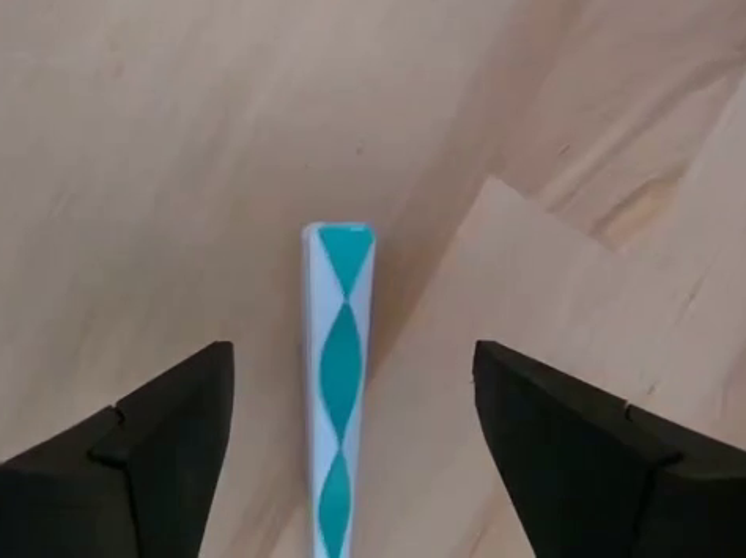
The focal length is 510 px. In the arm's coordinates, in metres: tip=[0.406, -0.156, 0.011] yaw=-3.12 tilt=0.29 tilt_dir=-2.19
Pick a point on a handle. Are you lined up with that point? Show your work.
Handle: pixel (339, 384)
Where the gripper would land: (350, 362)
Offset right in the image ~ -0.002 m
Offset up in the image ~ -0.006 m
Image right, in the arm's axes = (cos(yaw), sin(yaw)) = (cos(-3.12), sin(-3.12)) = (-1.000, -0.022)
Image up, in the arm's axes = (-sin(yaw), cos(yaw)) = (0.022, -1.000)
Move = offset right * image right + offset up * image up = -0.002 * (-1.000, -0.022) + (-0.006) * (0.022, -1.000) = (0.002, 0.006) m
Target = tip + move = (0.406, -0.156) + (0.002, 0.006) = (0.408, -0.150) m
Length of the move = sqrt(0.002**2 + 0.006**2) = 0.006 m
Lined up (within 0.02 m)? 0.006 < 0.02, so yes
